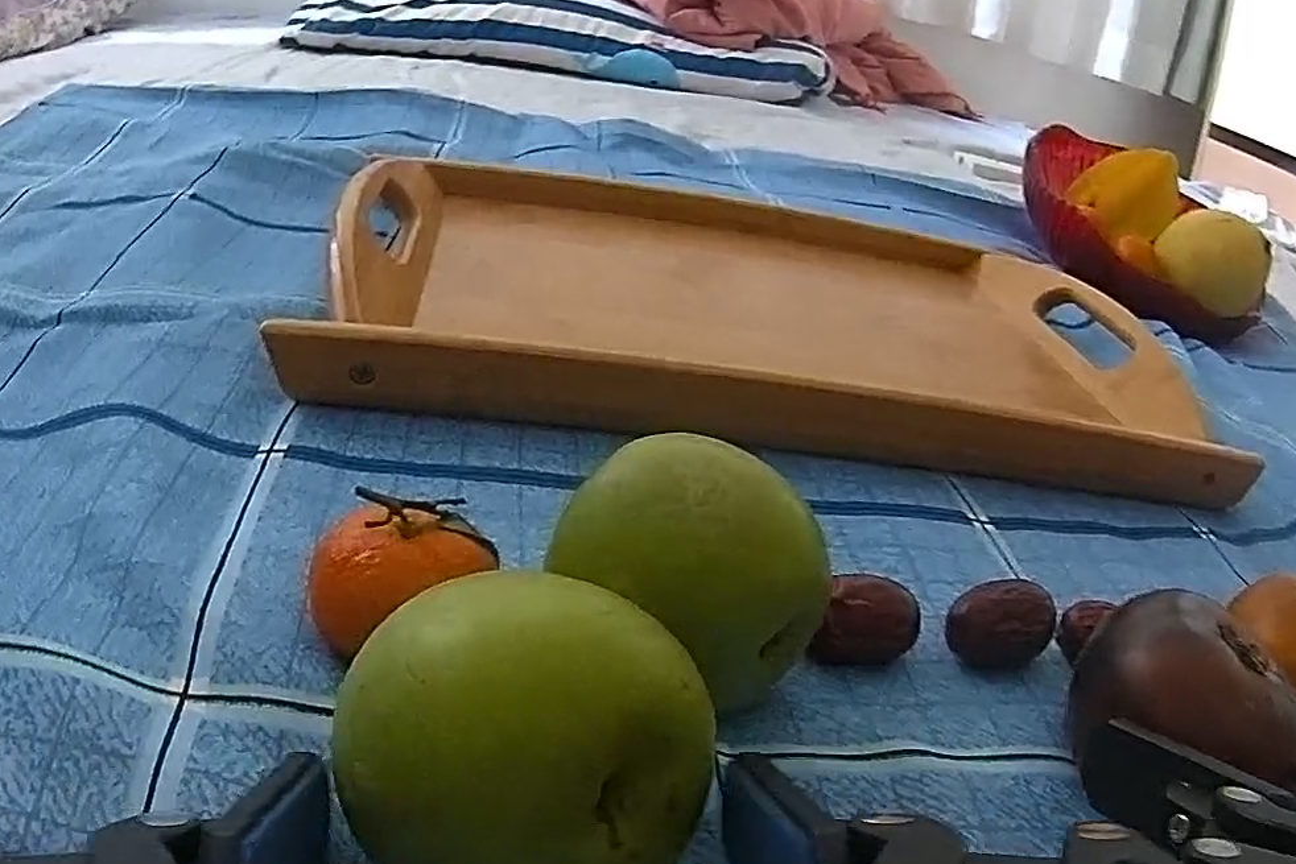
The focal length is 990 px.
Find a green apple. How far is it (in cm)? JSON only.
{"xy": [520, 727], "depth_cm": 12.5}
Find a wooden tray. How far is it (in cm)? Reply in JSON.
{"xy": [549, 298], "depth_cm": 38.3}
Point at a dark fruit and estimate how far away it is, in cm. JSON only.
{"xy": [1172, 668], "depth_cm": 16.8}
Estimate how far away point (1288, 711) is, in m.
0.158
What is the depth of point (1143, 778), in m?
0.157
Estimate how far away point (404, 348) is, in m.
0.285
